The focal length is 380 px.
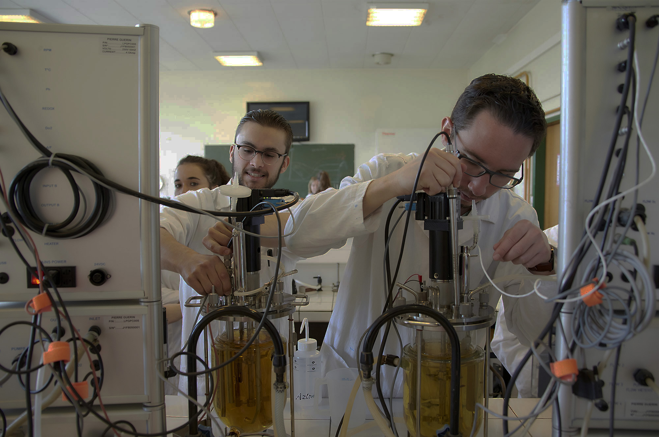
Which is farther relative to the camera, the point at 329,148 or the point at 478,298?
the point at 329,148

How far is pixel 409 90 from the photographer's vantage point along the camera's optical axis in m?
5.38

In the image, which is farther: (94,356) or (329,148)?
(329,148)

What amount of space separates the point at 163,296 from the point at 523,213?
1754 mm

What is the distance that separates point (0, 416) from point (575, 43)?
1.09 metres

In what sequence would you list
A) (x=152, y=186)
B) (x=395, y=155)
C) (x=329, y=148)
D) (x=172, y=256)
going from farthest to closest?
(x=329, y=148), (x=395, y=155), (x=172, y=256), (x=152, y=186)

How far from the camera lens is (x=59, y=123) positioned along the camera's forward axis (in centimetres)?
62

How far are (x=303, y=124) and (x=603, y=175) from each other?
5.04 m

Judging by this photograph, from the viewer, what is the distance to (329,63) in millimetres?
5141

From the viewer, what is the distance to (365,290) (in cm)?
120

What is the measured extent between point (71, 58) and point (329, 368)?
1.00 m

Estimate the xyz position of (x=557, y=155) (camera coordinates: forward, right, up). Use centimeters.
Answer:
(357, 216, 59)

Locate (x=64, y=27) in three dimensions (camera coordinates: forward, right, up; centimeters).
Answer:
(61, -43, 31)

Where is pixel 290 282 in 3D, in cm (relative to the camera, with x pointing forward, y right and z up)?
(140, -14, -24)

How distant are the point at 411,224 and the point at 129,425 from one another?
872 millimetres

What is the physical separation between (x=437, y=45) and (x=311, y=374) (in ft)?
14.5

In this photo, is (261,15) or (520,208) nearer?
(520,208)

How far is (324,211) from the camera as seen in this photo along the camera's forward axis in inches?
33.0

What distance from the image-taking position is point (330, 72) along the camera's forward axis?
538 centimetres

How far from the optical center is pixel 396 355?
41.6 inches

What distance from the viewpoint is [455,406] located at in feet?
1.92

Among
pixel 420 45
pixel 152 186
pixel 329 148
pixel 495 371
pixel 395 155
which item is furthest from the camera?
pixel 329 148

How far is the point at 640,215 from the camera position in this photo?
21.2 inches
